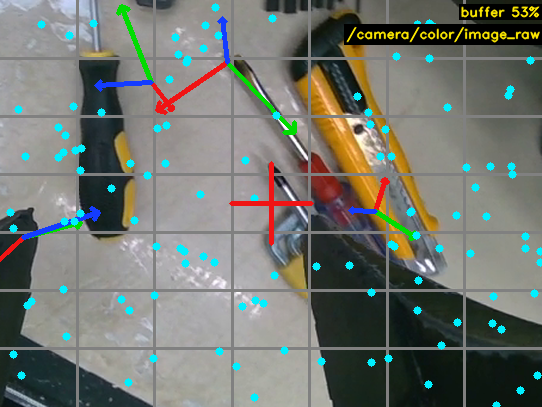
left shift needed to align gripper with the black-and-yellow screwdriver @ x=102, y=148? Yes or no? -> yes
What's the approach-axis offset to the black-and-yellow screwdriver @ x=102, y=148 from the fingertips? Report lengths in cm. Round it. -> approx. 6 cm
